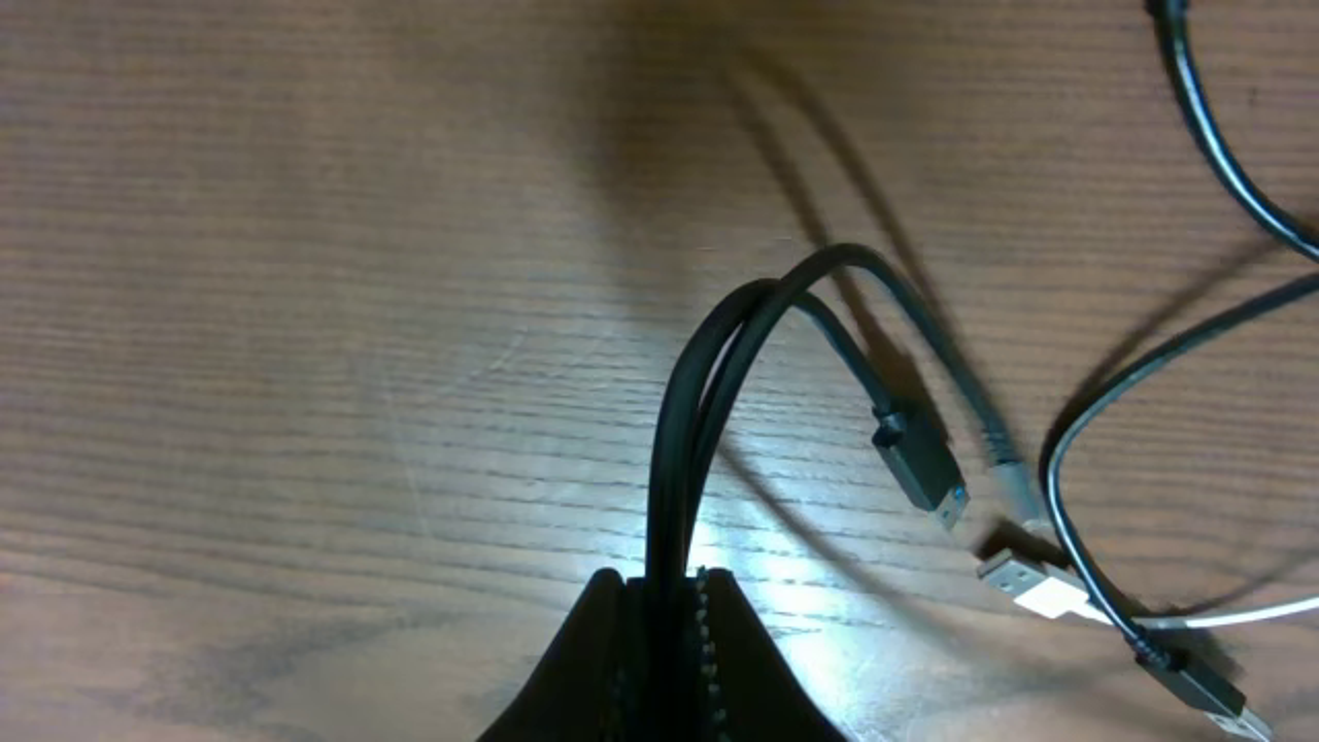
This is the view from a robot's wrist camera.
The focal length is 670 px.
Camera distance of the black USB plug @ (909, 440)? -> about 17.2 centimetres
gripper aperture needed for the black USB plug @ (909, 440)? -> about 1.6 centimetres
